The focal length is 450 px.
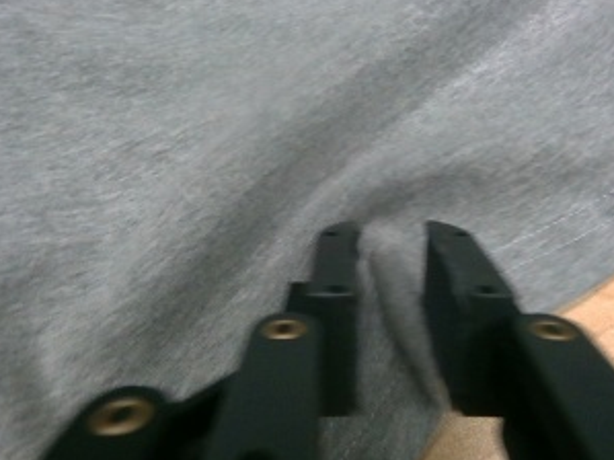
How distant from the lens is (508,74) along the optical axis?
141mm

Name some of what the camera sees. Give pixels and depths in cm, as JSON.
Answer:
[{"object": "grey cloth", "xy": [220, 111], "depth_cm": 12.8}]

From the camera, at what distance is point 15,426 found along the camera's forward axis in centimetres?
9.1

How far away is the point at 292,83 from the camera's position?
13.3 centimetres

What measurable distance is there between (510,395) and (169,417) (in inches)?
1.99

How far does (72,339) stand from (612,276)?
0.126 m

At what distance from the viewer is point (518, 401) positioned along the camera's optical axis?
6.3cm

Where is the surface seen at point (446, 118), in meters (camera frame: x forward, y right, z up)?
(0.129, 0.042, 0.033)

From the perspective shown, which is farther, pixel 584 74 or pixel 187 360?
pixel 584 74

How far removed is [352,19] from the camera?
0.147 metres

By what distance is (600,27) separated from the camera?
0.497 feet

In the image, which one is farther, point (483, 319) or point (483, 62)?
point (483, 62)

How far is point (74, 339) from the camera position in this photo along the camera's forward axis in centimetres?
9.7

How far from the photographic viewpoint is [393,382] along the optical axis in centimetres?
9.5

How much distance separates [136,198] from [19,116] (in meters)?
0.047

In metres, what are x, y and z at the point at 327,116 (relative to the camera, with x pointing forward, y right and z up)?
(0.126, 0.006, 0.032)

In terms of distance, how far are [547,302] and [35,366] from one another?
0.112 m

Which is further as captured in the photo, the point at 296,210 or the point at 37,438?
the point at 296,210
